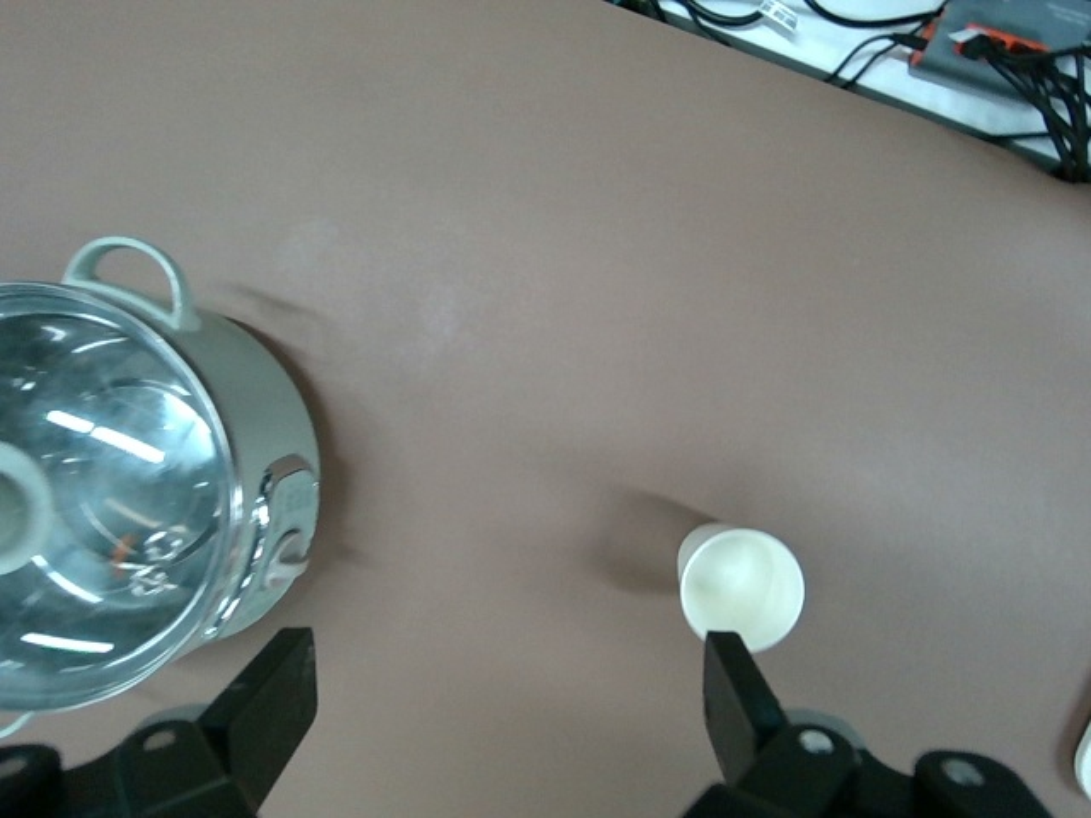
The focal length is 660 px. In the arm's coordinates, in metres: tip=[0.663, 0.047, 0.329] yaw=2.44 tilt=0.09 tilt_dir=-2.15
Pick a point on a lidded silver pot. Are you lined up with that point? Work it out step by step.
Lidded silver pot: pixel (118, 493)
Going straight down, the gripper lands at: (543, 499)
Error right in the picture ≈ -0.294 m
Error up in the picture ≈ 0.015 m
Picture right, in the arm's axes = (cos(yaw), sin(yaw)) = (cos(2.44), sin(2.44)) = (-0.764, 0.645)
Picture up, in the arm's axes = (-sin(yaw), cos(yaw)) = (-0.645, -0.764)
Move = error right × picture right + error up × picture up = -0.294 × (-0.764, 0.645) + 0.015 × (-0.645, -0.764) = (0.215, -0.201) m
Target = tip + move = (0.663, 0.047) + (0.215, -0.201) = (0.878, -0.154) m
Length of the move = √(0.215² + (-0.201)²) = 0.294 m
Lined up (within 0.02 m)? 0.294 ≥ 0.02, so no
